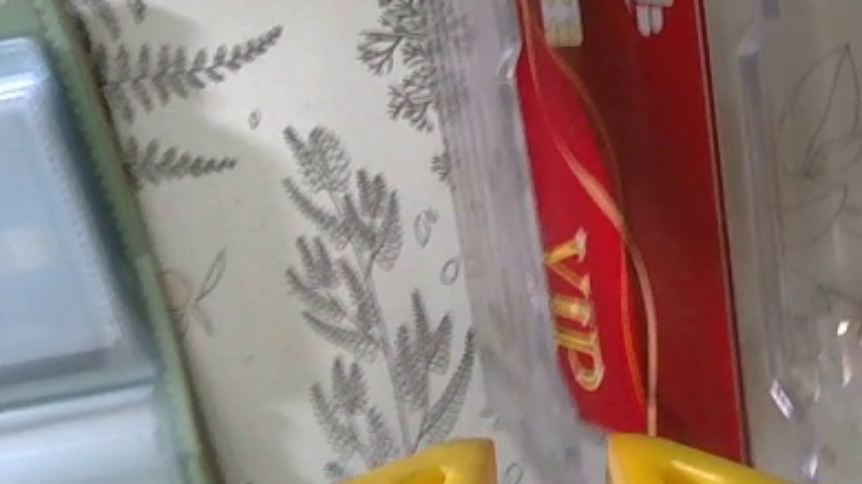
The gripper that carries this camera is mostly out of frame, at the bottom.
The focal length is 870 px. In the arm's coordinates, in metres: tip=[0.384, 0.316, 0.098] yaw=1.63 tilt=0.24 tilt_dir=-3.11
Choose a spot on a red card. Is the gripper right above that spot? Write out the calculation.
Red card: at (628, 217)
Going straight down, the gripper lands at: (544, 290)
Offset right in the picture ≈ 0.013 m
Offset up in the picture ≈ 0.016 m
Picture right, in the arm's axes = (cos(yaw), sin(yaw)) = (cos(1.63), sin(1.63)) = (-0.059, 0.998)
Picture up, in the arm's axes = (-sin(yaw), cos(yaw)) = (-0.998, -0.059)
Move = offset right × picture right + offset up × picture up = 0.013 × (-0.059, 0.998) + 0.016 × (-0.998, -0.059) = (-0.017, 0.012) m
Goal = tip + move = (0.384, 0.316) + (-0.017, 0.012) = (0.367, 0.328) m
Length of the move = √((-0.017)² + 0.012²) = 0.021 m
Lined up (within 0.02 m)? 0.021 ≥ 0.02, so no
